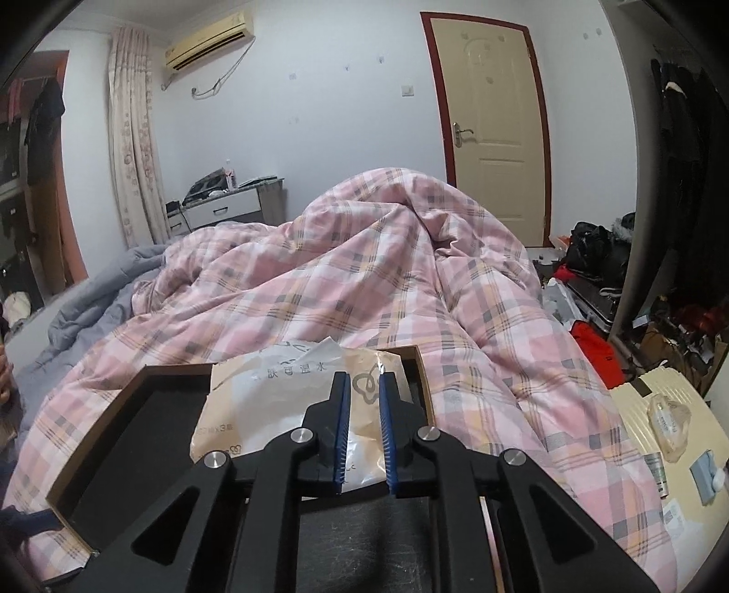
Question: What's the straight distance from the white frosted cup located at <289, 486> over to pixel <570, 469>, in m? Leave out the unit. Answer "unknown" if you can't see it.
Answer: unknown

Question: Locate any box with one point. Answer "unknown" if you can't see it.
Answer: <136, 387>

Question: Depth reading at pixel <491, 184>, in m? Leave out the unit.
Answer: 1.78

